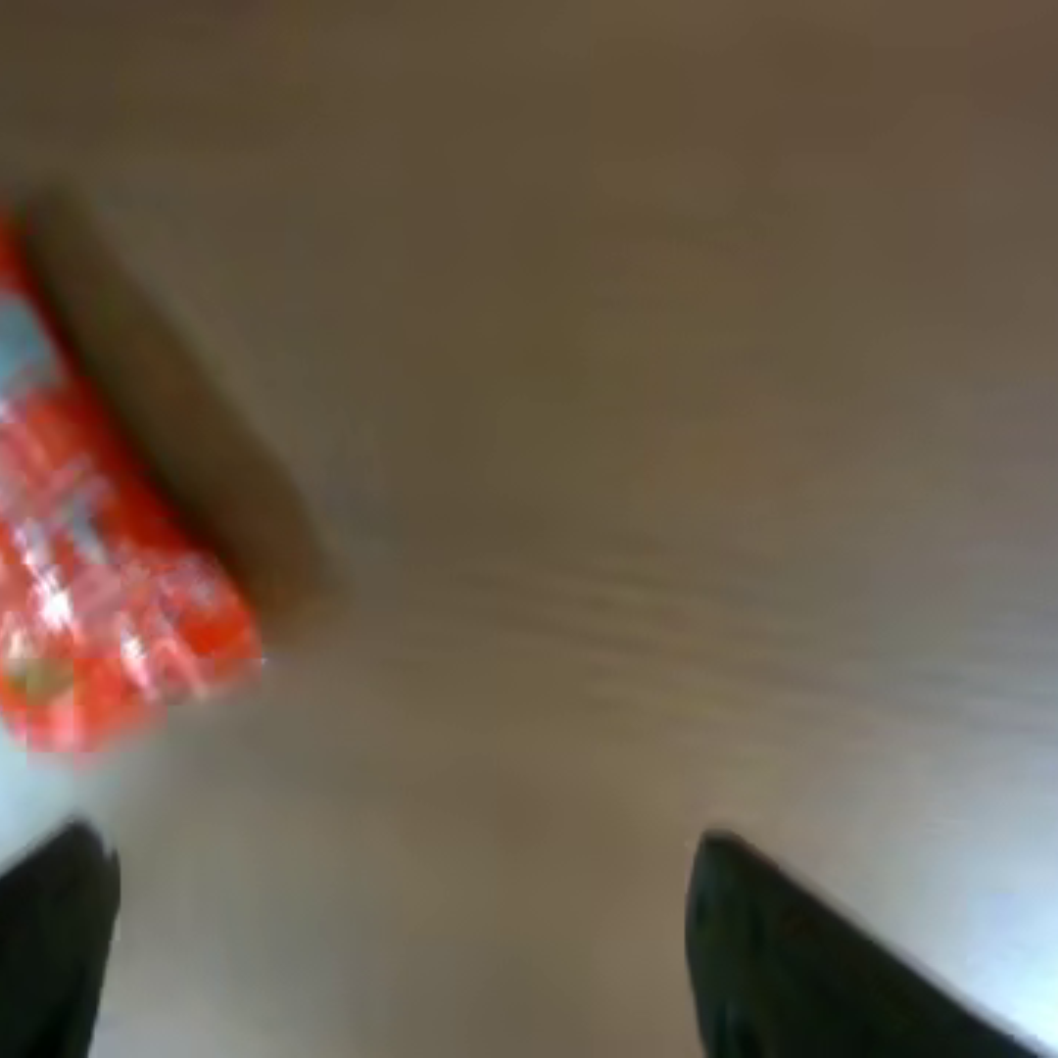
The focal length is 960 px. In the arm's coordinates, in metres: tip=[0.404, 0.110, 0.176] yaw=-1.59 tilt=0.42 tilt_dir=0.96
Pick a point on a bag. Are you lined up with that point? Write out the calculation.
Bag: pixel (92, 615)
Where the gripper would land: (629, 526)
Error right in the image: about -0.159 m
Error up in the image: about -0.034 m
Image right, in the arm's axes = (cos(yaw), sin(yaw)) = (cos(-1.59), sin(-1.59)) = (-0.019, -1.000)
Image up, in the arm's axes = (-sin(yaw), cos(yaw)) = (1.000, -0.019)
Move = error right * image right + error up * image up = -0.159 * (-0.019, -1.000) + (-0.034) * (1.000, -0.019) = (-0.031, 0.160) m
Target = tip + move = (0.404, 0.110) + (-0.031, 0.160) = (0.373, 0.270) m
Length of the move = sqrt((-0.031)^2 + 0.160^2) = 0.163 m
Lined up (within 0.02 m)? 0.163 >= 0.02, so no
